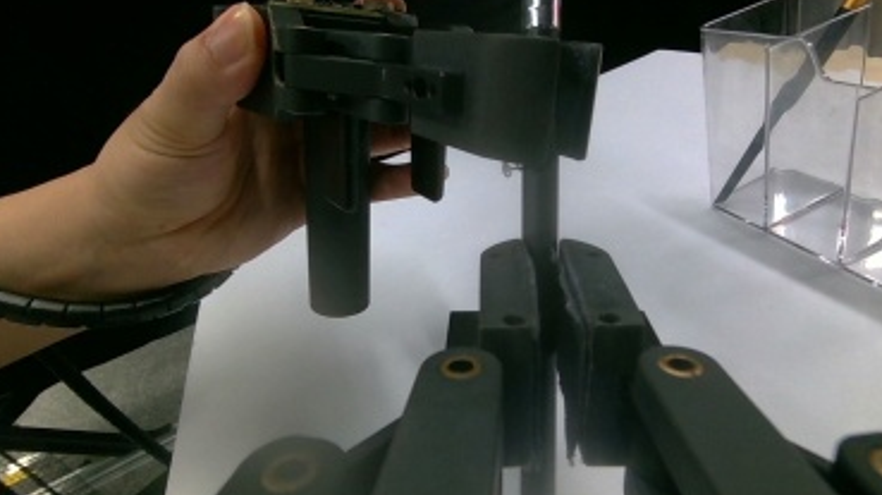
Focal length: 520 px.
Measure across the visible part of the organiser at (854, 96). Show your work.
Physical size ≈ 11.4 cm
Edges: (852, 13), (852, 273)
Size in the image = 273 − 13 = 260 px
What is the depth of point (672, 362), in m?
0.068
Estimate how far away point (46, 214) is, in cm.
18.8
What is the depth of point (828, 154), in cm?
20.9
